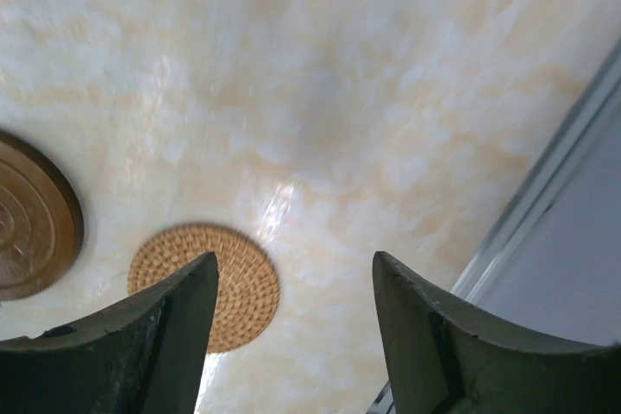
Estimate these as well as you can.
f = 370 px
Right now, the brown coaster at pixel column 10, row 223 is 0.185 m from the gripper tips.
